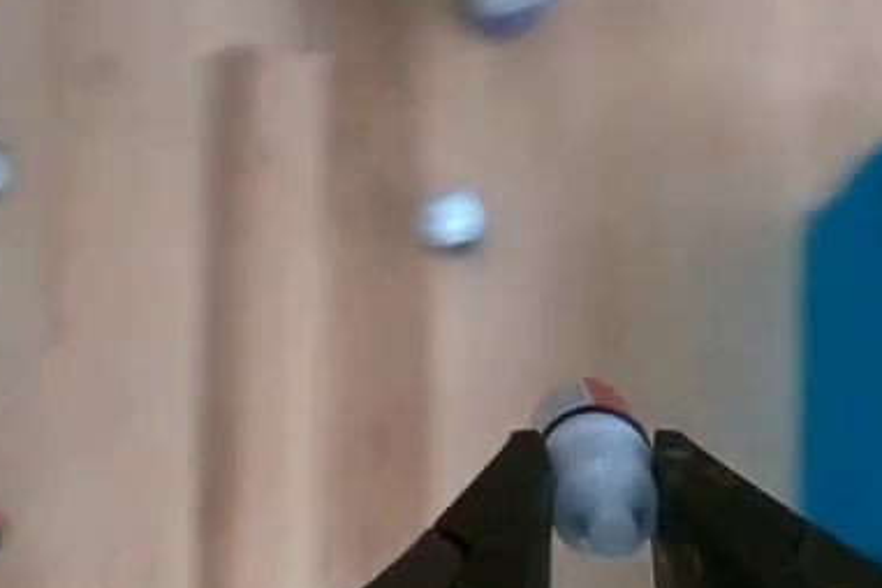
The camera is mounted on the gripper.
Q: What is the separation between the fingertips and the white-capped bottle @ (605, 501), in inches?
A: Close to 0.6 inches.
